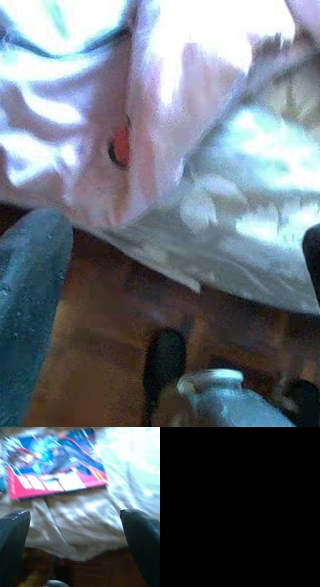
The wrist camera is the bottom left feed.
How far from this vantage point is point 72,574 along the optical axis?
35.26 inches

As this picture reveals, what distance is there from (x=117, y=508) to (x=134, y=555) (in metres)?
0.202

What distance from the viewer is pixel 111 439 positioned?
33.7 cm

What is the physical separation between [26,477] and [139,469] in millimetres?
263

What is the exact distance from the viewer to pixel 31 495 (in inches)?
10.84

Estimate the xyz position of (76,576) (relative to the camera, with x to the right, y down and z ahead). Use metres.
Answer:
(-0.022, 0.468, 0.895)

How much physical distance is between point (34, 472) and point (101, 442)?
0.181 metres

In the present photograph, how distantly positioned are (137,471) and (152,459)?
54mm

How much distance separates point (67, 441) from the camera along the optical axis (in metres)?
0.311

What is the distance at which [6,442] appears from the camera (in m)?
0.299

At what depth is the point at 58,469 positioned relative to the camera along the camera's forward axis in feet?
0.958

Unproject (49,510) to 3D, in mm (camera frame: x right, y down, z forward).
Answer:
(-66, 8, 282)

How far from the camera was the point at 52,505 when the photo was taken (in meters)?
0.286

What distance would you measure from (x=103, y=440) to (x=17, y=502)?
0.839ft

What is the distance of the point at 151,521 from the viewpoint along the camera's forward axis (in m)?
0.071

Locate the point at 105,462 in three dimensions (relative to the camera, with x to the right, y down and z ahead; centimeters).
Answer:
(6.1, -10.8, 32.2)

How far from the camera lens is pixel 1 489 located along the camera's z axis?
28.3 centimetres

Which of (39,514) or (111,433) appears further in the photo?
(111,433)

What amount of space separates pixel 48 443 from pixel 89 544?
247 millimetres
